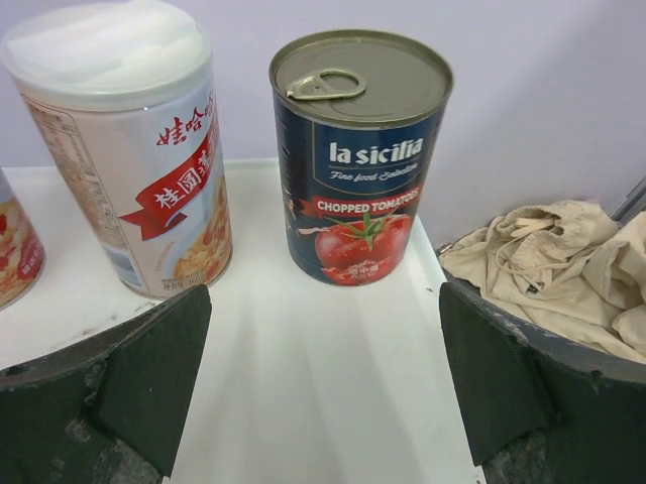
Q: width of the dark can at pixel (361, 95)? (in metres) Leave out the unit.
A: 0.067
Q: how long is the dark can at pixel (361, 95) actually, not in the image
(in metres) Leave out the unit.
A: 0.124
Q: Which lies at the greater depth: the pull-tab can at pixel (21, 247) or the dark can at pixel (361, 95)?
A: pull-tab can
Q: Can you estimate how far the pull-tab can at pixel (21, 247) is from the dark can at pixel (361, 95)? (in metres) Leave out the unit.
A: 0.175
